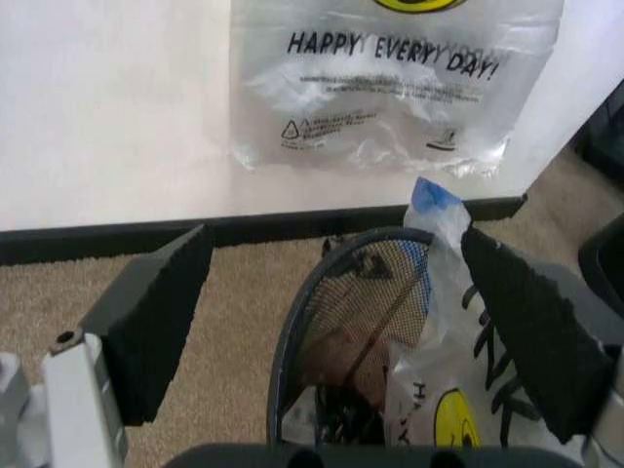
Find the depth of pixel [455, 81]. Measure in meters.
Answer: 0.330 m
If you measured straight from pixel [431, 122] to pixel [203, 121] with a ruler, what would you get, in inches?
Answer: 10.1 in
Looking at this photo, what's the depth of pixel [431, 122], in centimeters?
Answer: 35.0 cm
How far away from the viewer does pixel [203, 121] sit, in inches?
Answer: 14.1 in
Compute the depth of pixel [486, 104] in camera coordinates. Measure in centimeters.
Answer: 34.9 cm
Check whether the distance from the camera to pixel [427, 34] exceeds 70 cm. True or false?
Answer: false
